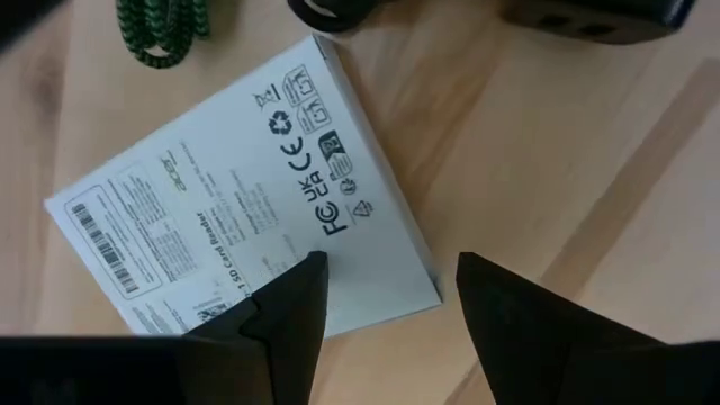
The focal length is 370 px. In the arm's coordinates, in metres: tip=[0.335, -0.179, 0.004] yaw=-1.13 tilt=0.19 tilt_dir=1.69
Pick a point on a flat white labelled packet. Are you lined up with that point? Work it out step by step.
Flat white labelled packet: pixel (237, 214)
Going straight down, the gripper lands at: (395, 269)
Error right in the picture ≈ -0.050 m
Error up in the picture ≈ 0.015 m
Picture right, in the arm's axes = (cos(yaw), sin(yaw)) = (cos(-1.13), sin(-1.13)) = (0.427, -0.904)
Picture up, in the arm's axes = (-sin(yaw), cos(yaw)) = (0.904, 0.427)
Move = error right * picture right + error up * picture up = -0.050 * (0.427, -0.904) + 0.015 * (0.904, 0.427) = (-0.008, 0.052) m
New position = tip + move = (0.335, -0.179) + (-0.008, 0.052) = (0.327, -0.127) m
Length of the move = sqrt((-0.008)^2 + 0.052^2) = 0.053 m
Lined up (within 0.02 m)? 0.053 >= 0.02, so no
